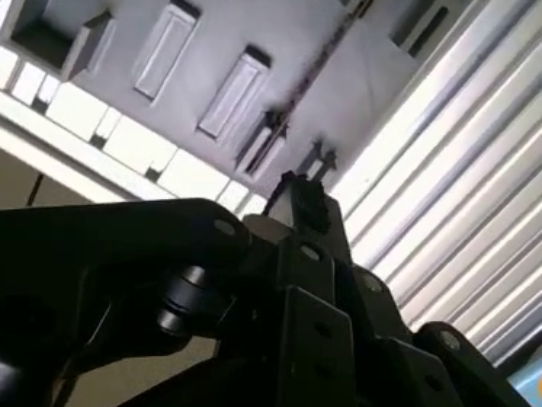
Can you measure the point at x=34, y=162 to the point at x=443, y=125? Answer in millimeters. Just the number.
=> 259
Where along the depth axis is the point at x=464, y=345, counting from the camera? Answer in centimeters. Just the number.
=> 11.4
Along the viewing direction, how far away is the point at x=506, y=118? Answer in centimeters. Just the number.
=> 35.2
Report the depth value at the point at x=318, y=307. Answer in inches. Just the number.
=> 3.8
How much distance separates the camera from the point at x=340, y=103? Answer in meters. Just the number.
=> 0.342
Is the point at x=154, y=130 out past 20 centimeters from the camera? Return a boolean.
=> True
